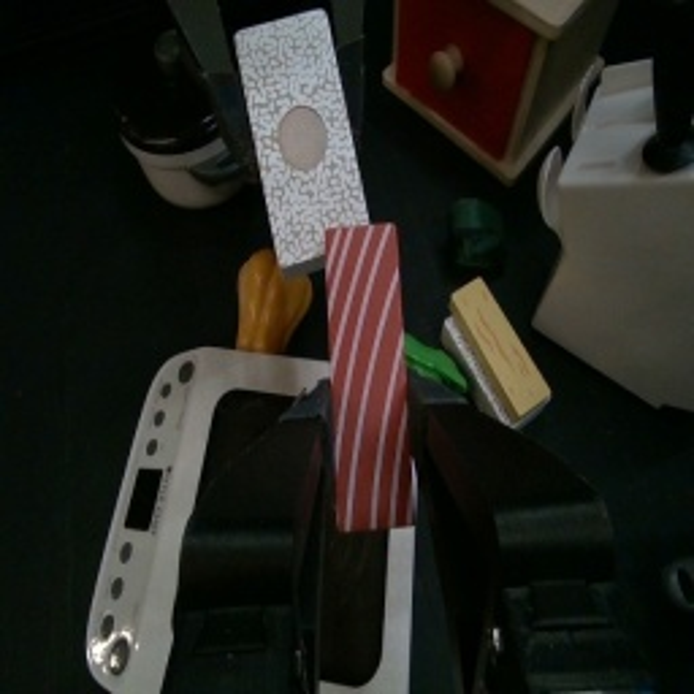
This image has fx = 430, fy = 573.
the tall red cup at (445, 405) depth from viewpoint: no tall red cup visible
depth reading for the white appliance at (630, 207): 20.9 cm
